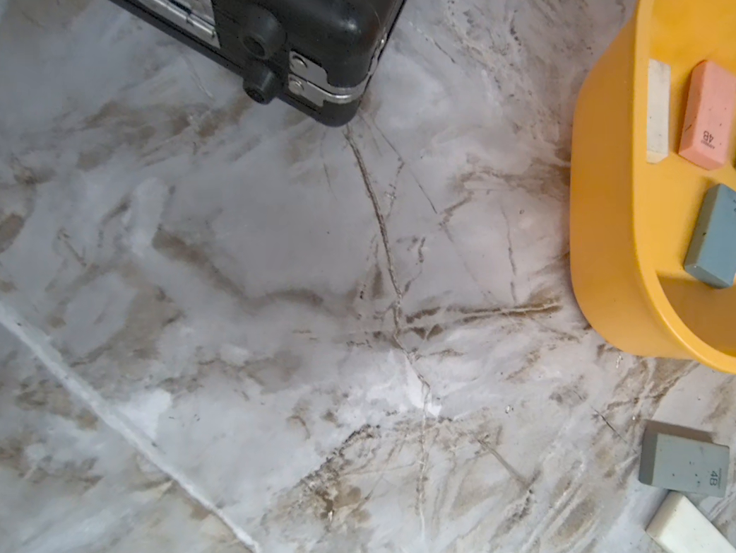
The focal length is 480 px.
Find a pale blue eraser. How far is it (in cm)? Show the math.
Location: (727, 210)
Endpoints: (705, 282), (734, 191)
Size in pixels = sqrt((734 - 705)**2 + (282 - 191)**2) = 96 px
True size ~ 4.7 cm
Depth = focal length * true size / size in pixels = 480 * 4.7 / 96 = 23.5 cm
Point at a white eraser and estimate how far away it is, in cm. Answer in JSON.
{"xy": [680, 528], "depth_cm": 23.1}
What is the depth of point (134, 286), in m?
0.188
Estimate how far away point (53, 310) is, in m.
0.181
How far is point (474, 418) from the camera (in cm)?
21.9
